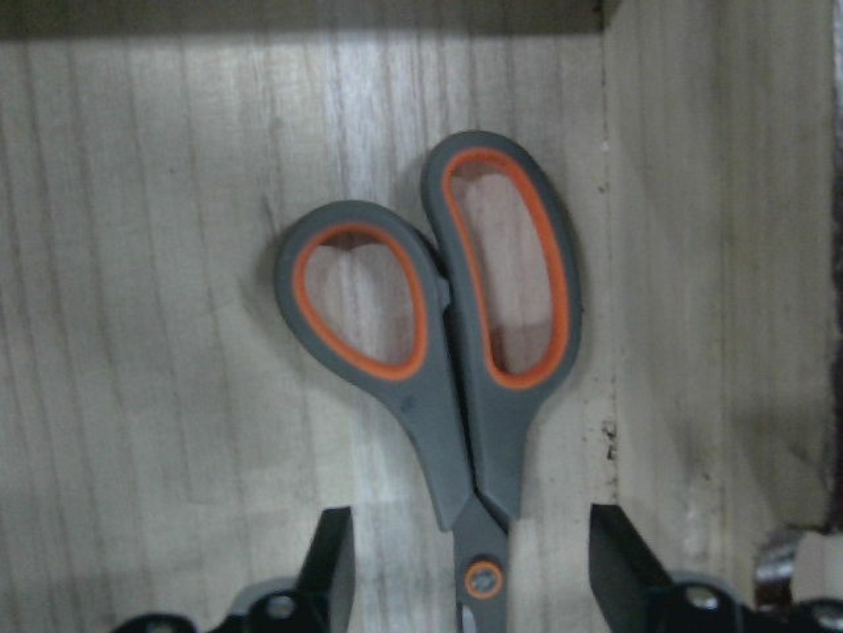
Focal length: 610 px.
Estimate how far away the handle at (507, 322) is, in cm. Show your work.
Physical size ~ 3.4 cm
Edge pixels: (457, 332), (580, 308)
Size in the image = sqrt((580 - 457)**2 + (332 - 308)**2) = 125 px
Distance from the camera = focal length * physical size / size in the image = 610 * 3.4 / 125 = 16.6 cm
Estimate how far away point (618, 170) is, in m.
0.166
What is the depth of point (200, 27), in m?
0.148
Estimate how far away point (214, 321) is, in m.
0.159
